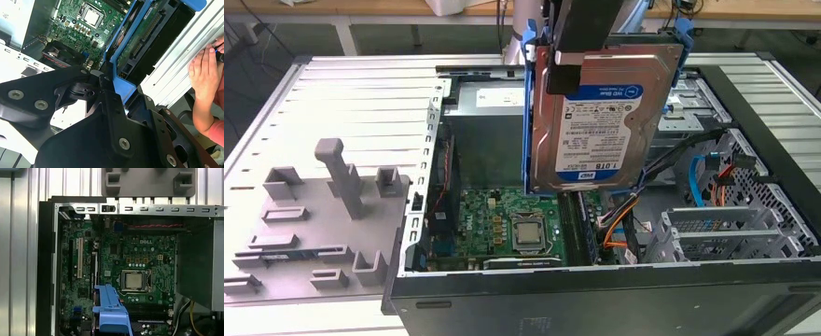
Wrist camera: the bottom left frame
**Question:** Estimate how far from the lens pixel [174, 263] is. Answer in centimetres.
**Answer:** 48 cm.

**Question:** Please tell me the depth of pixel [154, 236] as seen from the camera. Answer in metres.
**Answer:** 0.46 m.

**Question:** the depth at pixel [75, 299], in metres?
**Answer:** 0.46 m.

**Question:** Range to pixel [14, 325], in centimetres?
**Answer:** 47 cm.

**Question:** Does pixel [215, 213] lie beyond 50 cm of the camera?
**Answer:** No.

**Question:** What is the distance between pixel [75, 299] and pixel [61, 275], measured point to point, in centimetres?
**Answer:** 6 cm.

